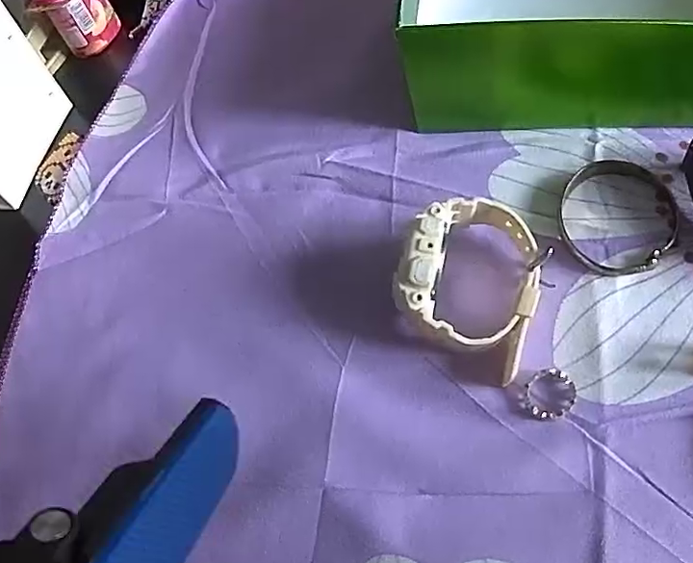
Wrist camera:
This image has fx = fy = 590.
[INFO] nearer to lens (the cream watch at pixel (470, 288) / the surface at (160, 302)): the cream watch at pixel (470, 288)
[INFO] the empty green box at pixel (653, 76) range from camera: 240 mm
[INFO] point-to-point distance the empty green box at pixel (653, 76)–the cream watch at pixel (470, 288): 135 mm
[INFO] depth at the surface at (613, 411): 218 mm
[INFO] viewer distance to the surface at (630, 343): 228 mm
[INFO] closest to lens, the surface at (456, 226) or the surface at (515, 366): the surface at (515, 366)
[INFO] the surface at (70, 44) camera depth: 436 mm
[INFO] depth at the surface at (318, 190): 306 mm
